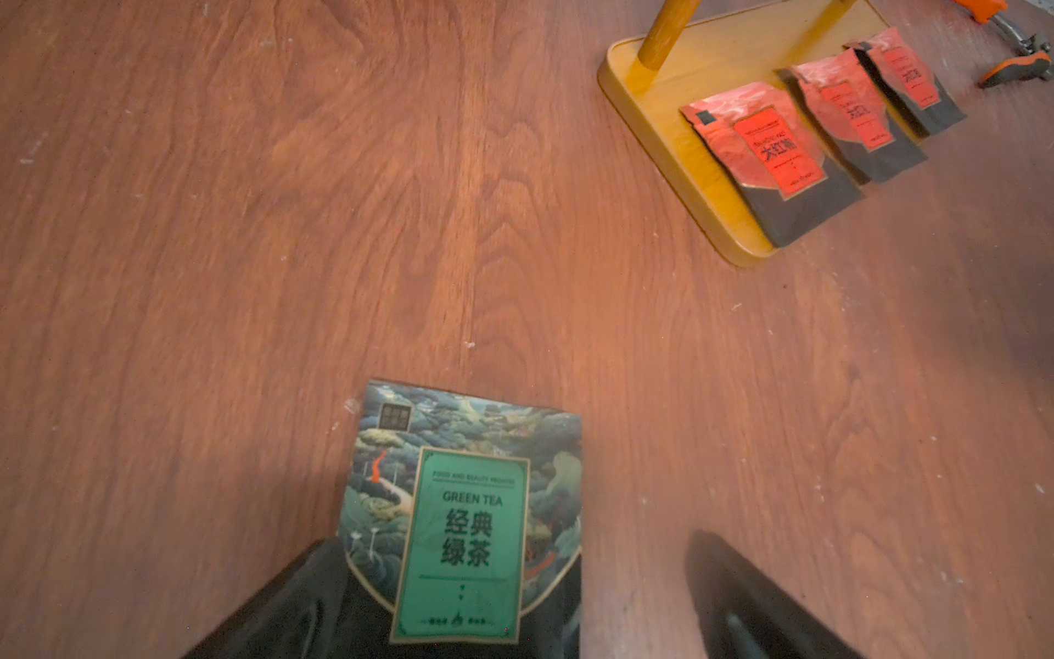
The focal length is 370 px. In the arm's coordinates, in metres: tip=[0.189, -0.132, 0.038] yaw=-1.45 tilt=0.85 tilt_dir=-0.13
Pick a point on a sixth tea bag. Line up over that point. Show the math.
Sixth tea bag: at (461, 513)
Spot straight below the gripper: (495, 533)
Gap right in the picture ≈ -0.011 m
Gap up in the picture ≈ 0.006 m
Picture right, in the arm's axes = (cos(yaw), sin(yaw)) = (cos(-1.45), sin(-1.45)) = (0.121, -0.993)
Picture up, in the arm's axes = (-sin(yaw), cos(yaw)) = (0.993, 0.121)
Move = gap right × picture right + gap up × picture up = -0.011 × (0.121, -0.993) + 0.006 × (0.993, 0.121) = (0.005, 0.012) m
New position = tip + move = (0.189, -0.132) + (0.005, 0.012) = (0.194, -0.120) m
Length of the move = √(0.005² + 0.012²) = 0.013 m
Lined up already (within 0.02 m)? 0.013 < 0.02, so yes
